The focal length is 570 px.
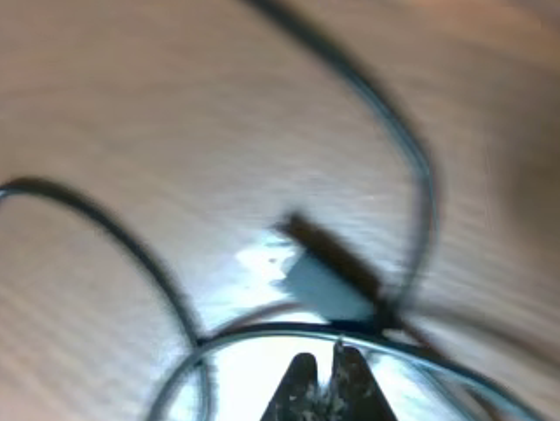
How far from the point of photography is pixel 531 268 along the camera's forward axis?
155 mm

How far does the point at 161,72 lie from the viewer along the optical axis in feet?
0.625

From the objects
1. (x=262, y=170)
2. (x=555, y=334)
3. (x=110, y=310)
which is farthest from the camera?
(x=110, y=310)

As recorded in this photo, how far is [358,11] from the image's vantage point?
0.165 metres

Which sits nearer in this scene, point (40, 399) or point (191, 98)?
point (191, 98)

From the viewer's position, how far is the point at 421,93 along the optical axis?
0.529 ft

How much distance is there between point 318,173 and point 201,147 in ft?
0.134

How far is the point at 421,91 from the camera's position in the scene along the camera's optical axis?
16.1 centimetres

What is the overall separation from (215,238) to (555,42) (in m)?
0.117

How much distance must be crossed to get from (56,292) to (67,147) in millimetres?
54

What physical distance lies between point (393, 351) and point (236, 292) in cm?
5.5

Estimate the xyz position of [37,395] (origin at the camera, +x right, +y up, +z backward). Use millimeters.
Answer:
(-93, -71, -222)

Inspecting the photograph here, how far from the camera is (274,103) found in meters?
0.177

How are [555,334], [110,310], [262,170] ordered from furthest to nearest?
1. [110,310]
2. [262,170]
3. [555,334]

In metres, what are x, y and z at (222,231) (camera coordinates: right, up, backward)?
(-0.019, -0.007, -0.188)

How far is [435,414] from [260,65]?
0.120 meters

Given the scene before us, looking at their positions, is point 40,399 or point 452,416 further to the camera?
point 40,399

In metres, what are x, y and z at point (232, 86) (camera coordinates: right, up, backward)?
(-0.015, 0.040, -0.182)

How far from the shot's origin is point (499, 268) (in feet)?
0.518

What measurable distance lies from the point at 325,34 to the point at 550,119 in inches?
2.72

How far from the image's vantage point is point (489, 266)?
6.25 inches

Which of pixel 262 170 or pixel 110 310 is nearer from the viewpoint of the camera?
pixel 262 170

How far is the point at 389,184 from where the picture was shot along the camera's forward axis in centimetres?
16.7
